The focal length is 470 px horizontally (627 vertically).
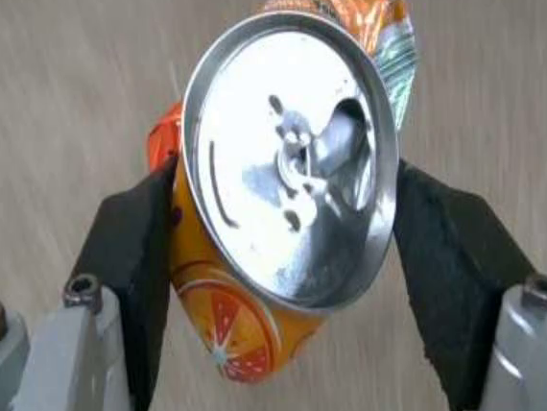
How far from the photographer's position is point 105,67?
0.286m

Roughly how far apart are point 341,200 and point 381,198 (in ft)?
0.034

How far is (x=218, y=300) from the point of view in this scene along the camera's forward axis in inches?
4.50

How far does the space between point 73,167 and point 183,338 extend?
3.79 inches

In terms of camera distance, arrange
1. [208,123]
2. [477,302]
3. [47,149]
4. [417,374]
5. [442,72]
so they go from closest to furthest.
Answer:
[477,302] → [208,123] → [417,374] → [47,149] → [442,72]

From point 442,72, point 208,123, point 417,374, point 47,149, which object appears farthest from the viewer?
point 442,72

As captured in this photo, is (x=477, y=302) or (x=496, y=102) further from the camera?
(x=496, y=102)

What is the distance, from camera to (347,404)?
19.6 cm

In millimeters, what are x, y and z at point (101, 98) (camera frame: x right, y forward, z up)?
(-104, 272, 48)

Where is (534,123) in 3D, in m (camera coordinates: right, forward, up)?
(0.150, 0.277, 0.036)

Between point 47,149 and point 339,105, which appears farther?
point 47,149

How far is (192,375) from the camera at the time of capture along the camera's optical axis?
0.201m

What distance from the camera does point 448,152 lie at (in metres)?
0.262

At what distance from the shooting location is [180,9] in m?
0.322

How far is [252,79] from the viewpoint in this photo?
0.382 feet

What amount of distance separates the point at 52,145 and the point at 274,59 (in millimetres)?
181

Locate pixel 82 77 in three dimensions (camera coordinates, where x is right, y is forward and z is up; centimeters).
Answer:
(-11.9, 28.1, 6.0)

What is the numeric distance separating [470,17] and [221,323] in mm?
289

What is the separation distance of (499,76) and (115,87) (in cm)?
23.8

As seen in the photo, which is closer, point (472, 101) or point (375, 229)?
point (375, 229)

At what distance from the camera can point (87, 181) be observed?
23.9 centimetres

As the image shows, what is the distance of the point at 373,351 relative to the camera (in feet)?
0.684

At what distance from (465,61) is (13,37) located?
0.297 m
